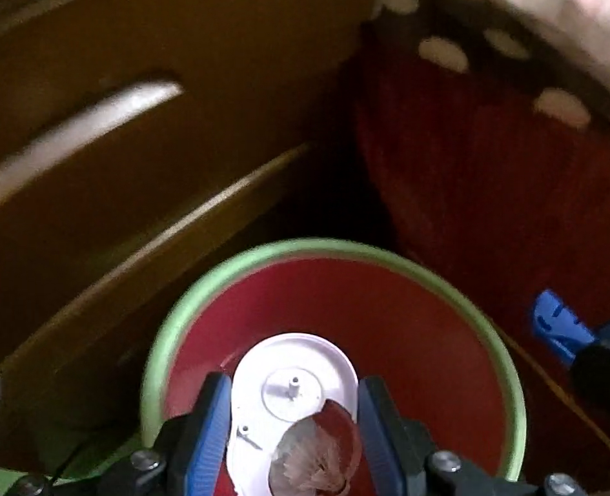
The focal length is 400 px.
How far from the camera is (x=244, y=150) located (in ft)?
0.758

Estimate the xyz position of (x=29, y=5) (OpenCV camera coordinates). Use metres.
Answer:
(-0.079, -0.074, 0.078)

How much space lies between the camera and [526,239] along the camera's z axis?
0.843 feet

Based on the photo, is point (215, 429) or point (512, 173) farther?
point (512, 173)

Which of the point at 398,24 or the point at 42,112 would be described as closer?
the point at 42,112

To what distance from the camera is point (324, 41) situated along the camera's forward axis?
21.1cm

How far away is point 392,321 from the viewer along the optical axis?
0.315m

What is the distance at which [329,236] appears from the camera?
40.5 centimetres

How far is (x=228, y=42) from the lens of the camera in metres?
0.159

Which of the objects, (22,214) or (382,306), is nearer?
(22,214)

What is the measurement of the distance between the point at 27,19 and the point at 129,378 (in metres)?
0.287

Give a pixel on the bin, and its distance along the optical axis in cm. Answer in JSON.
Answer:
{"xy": [436, 294], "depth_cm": 28.4}

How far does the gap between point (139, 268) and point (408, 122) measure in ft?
0.682

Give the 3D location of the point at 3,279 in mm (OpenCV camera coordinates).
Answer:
(-133, 11, 138)

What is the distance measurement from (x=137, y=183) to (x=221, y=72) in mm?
66

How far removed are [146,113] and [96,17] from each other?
0.055 meters

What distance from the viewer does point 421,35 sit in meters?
0.222

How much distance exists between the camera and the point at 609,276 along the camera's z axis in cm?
21.5

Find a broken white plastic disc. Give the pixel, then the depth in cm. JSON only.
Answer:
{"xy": [288, 391], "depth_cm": 12.1}
